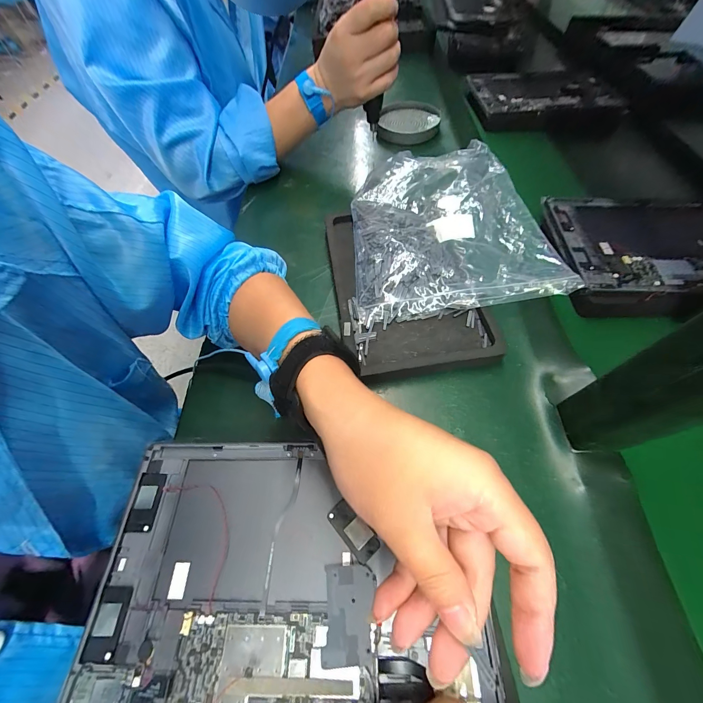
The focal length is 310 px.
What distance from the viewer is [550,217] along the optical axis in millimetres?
404

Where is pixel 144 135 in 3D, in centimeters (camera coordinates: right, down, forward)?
(-28.1, -29.3, 41.5)

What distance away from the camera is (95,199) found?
7.79 inches

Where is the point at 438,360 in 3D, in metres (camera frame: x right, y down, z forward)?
(0.084, 0.008, 0.294)

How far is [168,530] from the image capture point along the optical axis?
22.8 centimetres

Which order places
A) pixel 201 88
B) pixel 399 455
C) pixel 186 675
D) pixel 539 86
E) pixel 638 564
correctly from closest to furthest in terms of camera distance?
pixel 399 455
pixel 186 675
pixel 638 564
pixel 201 88
pixel 539 86

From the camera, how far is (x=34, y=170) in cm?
16.6

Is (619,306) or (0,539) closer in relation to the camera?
(0,539)

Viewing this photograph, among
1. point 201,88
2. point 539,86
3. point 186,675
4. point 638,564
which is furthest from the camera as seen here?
point 539,86

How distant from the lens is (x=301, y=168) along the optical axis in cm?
52.8

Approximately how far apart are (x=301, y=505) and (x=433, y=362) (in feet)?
0.558

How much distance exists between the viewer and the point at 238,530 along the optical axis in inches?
9.10

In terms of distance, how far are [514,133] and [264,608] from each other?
0.766 metres

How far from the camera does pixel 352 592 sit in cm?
20.0

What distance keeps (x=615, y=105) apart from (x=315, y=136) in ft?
1.794

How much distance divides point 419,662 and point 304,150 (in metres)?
0.661

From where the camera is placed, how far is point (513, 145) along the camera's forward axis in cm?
56.7

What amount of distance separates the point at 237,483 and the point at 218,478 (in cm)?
1.6

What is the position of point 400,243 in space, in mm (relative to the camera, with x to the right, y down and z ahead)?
(58, -127, 358)

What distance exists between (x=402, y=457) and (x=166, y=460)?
214 millimetres

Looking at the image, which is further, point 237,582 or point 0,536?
point 237,582

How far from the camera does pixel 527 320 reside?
341mm
